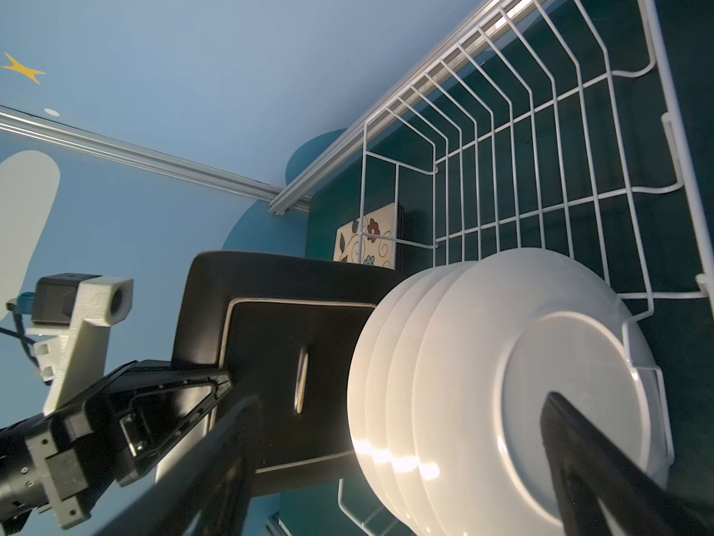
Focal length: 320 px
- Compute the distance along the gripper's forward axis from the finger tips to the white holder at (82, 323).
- 4.2 in
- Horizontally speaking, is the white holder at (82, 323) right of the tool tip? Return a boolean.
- False
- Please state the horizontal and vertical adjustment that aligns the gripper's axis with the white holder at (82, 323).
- Left by 8.5 in; down by 2.4 in
